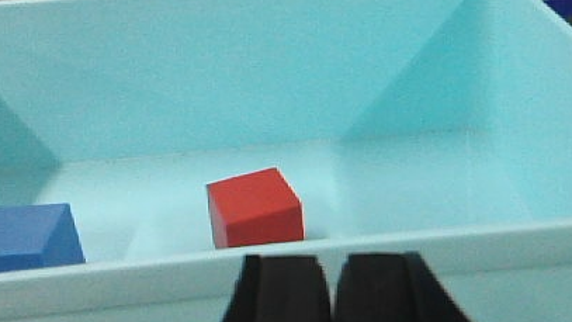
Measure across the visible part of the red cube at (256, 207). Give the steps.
Actual size ≈ 4.2 cm
Edges: (210, 213), (300, 202)
Size in pixels = √((300 - 210)² + (213 - 202)²) = 91 px
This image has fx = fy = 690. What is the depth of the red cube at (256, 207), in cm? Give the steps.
Depth = focal length · actual size / size in pixels = 690 · 4.2 / 91 = 31.8 cm
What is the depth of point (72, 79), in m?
0.39
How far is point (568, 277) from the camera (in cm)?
19.6
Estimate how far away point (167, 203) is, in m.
0.37
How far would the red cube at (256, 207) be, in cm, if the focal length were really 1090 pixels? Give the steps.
Depth = focal length · actual size / size in pixels = 1090 · 4.2 / 91 = 50.3 cm
